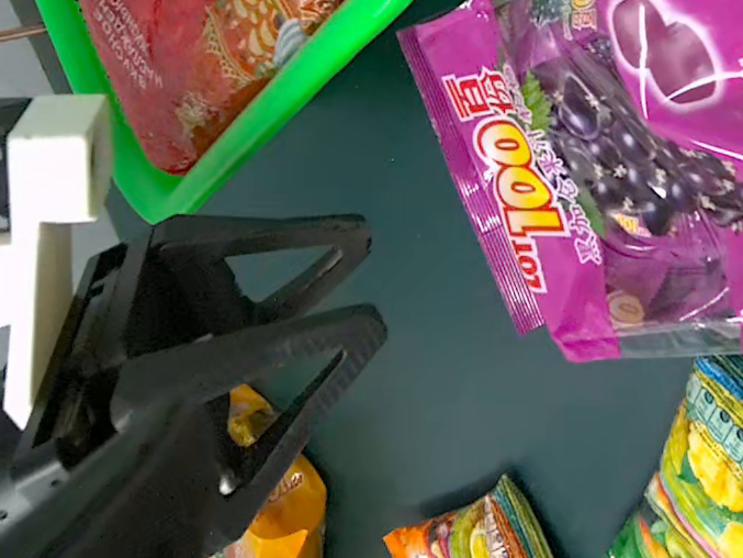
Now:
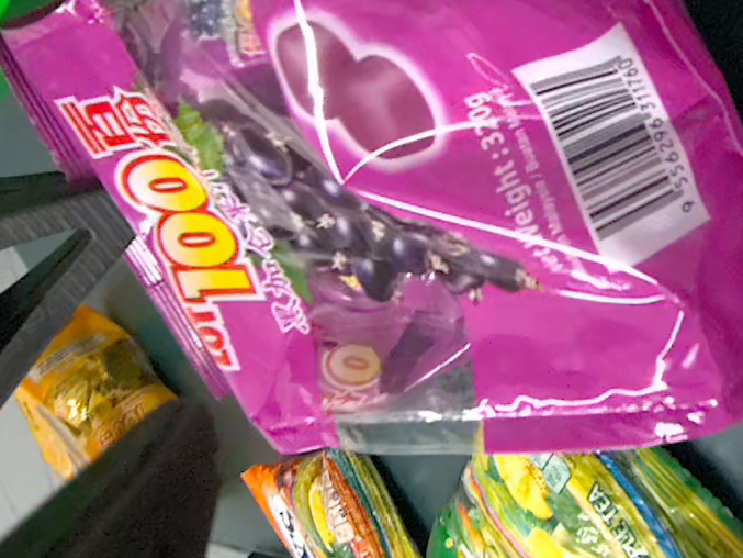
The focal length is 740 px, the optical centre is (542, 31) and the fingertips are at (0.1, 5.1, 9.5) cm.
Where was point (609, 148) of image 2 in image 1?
out of view
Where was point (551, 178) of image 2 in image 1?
out of view
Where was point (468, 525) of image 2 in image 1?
[650, 542]
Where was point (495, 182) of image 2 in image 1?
out of view
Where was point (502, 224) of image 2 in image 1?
out of view
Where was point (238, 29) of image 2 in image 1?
[572, 12]
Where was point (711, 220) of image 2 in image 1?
out of view
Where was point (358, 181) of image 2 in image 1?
[657, 119]
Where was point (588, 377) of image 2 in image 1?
out of view
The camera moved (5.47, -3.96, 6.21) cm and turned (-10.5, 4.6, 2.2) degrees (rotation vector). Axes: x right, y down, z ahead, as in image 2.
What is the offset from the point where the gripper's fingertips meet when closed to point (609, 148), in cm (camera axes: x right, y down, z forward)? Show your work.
In image 1: out of view, so can't triangulate
Estimated depth ≈ 13.7 cm
Right of the camera ≈ 1.3 cm
Down from the camera ≈ 2.0 cm
From the fingertips = (right, down, depth) - fingertips = (1.3, 2.0, 13.7) - (0.1, 5.1, 9.5) = (1.2, -3.1, 4.2) cm
Between the fingers? no
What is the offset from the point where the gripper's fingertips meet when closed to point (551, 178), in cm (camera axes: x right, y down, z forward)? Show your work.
In image 1: out of view, so can't triangulate
Estimated depth ≈ 13.6 cm
Right of the camera ≈ 0.2 cm
Down from the camera ≈ 2.5 cm
From the fingertips = (right, down, depth) - fingertips = (0.2, 2.5, 13.6) - (0.1, 5.1, 9.5) = (0.1, -2.6, 4.1) cm
Between the fingers? no
